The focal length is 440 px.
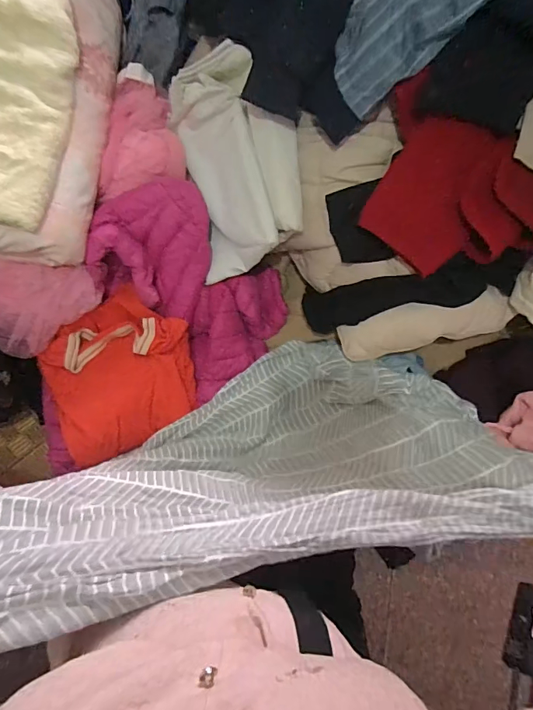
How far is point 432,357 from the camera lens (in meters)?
0.756

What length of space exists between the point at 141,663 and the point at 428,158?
0.611m

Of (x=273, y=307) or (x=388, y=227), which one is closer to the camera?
(x=388, y=227)

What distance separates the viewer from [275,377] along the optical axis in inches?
29.31

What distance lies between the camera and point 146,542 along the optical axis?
400 millimetres

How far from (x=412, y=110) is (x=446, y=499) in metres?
0.484

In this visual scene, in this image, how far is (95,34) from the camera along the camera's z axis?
0.680 metres

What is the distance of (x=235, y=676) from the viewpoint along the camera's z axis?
0.818 feet

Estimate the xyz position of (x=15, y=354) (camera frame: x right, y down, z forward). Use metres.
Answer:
(-0.411, -0.001, 0.722)

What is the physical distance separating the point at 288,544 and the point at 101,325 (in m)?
0.525

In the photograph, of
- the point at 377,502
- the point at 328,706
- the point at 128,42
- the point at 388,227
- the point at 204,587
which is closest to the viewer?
the point at 328,706

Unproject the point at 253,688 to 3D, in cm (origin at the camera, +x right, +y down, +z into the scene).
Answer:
(-0.7, 18.2, 24.0)

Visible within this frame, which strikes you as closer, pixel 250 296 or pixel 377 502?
pixel 377 502

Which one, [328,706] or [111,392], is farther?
[111,392]

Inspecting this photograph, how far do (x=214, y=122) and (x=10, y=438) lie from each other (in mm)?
661

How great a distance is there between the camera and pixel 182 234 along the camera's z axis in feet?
2.293

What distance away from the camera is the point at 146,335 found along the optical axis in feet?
2.413

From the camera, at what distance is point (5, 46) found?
60.9cm

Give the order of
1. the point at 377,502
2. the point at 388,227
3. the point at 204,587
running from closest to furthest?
the point at 204,587 < the point at 377,502 < the point at 388,227

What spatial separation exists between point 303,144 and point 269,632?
0.597 metres

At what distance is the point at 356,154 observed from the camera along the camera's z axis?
0.619 m

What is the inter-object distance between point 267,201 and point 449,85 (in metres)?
0.274

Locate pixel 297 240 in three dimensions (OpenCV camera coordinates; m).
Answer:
(0.050, -0.184, 0.708)
